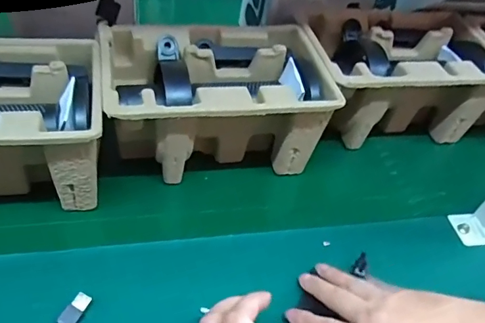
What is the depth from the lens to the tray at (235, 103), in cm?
48.4
